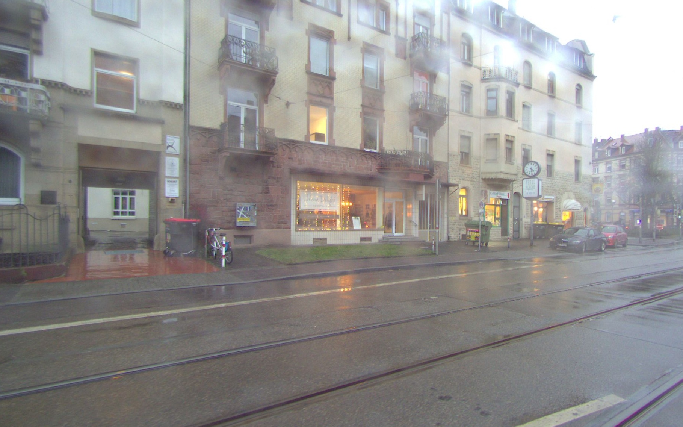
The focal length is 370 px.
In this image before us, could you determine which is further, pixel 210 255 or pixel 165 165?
pixel 165 165

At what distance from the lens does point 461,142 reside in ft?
85.4

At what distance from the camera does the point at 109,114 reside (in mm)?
14039

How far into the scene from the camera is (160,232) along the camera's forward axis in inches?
591

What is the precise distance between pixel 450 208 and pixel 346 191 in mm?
7414

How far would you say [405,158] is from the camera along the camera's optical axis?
2272 cm

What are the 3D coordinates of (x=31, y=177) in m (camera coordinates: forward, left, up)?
(12.76, 10.52, 1.19)

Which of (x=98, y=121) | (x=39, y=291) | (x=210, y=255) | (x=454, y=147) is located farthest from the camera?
(x=454, y=147)

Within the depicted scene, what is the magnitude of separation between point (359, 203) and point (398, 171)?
6.21 metres

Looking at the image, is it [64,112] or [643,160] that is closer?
[64,112]

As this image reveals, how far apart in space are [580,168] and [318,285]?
30.4 meters

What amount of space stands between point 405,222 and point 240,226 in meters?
10.7

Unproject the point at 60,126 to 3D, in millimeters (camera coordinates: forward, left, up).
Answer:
(13219, 9888, 2946)

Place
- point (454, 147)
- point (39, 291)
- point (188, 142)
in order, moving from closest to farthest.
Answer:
point (39, 291)
point (188, 142)
point (454, 147)

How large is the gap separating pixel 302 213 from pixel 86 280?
36.1 feet

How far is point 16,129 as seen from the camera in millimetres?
12552

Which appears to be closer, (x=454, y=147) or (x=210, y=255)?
(x=210, y=255)

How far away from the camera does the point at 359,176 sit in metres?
20.7

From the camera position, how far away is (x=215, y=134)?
1635 centimetres

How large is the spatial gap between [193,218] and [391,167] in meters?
12.0

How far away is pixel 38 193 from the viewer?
1289cm

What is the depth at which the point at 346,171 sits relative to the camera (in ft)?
62.8

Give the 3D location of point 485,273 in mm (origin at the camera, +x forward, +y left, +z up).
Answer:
(10617, -4157, -1654)
